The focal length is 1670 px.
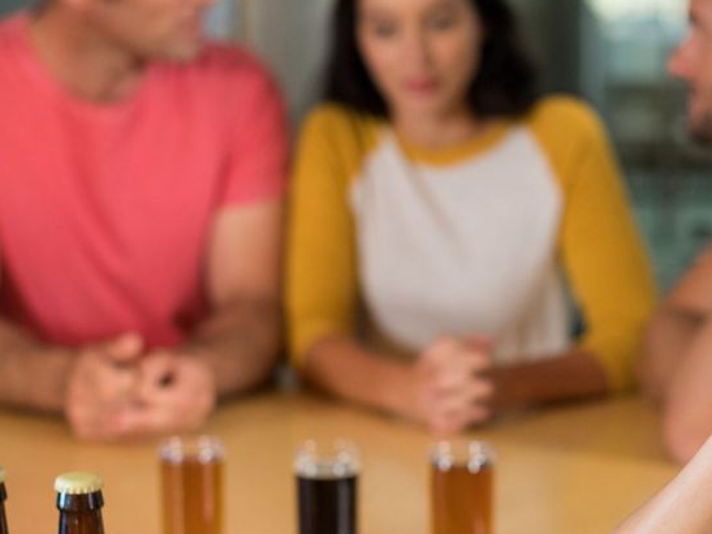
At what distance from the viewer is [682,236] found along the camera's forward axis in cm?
379

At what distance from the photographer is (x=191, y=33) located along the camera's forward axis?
281 cm

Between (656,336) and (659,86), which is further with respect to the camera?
(659,86)

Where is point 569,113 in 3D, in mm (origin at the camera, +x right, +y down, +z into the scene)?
(369, -265, 2877)

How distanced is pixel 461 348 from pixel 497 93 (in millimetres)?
645

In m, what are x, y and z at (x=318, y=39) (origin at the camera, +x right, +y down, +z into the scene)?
(-0.08, -0.48, 3.56)

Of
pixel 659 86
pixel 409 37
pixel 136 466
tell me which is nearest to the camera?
pixel 136 466

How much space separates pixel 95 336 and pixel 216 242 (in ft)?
0.90

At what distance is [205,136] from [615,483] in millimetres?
1096

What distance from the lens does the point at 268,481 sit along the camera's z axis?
7.02ft

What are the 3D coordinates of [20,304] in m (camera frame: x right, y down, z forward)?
(-0.57, 0.06, 2.92)

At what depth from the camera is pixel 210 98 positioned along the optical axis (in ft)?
9.45

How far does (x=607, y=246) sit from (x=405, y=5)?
0.52 meters

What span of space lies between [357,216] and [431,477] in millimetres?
1127

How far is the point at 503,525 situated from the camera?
191 centimetres

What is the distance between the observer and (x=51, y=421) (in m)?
2.46

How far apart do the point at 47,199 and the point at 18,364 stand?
41 cm

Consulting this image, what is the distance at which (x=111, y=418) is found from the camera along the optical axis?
233cm

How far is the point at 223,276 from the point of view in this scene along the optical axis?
9.36ft

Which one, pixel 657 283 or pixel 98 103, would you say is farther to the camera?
pixel 657 283

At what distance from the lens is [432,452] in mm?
1788

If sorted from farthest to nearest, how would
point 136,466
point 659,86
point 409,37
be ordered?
point 659,86, point 409,37, point 136,466

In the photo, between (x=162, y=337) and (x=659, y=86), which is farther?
(x=659, y=86)
